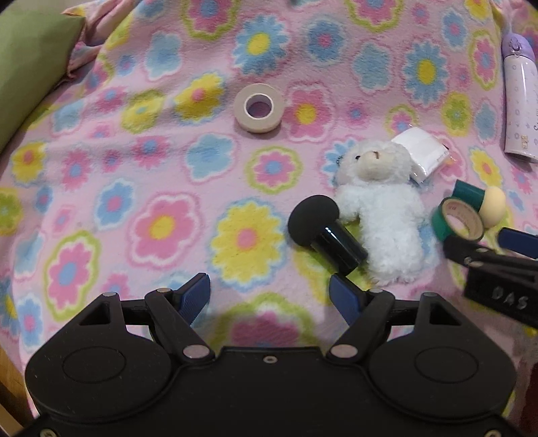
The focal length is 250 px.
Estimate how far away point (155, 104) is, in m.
0.233
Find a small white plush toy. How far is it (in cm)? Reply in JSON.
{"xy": [374, 192], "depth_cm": 16.7}
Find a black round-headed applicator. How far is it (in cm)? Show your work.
Location: (314, 226)
Edge pixels: (298, 203), (354, 268)
Size in the image = √((354 − 298)² + (268 − 203)²) = 86 px
Actual size ≈ 5.4 cm
Depth = focal length × actual size ÷ size in the image = 250 × 5.4 ÷ 86 = 15.7 cm
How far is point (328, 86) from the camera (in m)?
0.234
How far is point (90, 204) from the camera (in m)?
0.192
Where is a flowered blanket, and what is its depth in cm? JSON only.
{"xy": [133, 185], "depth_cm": 20.7}
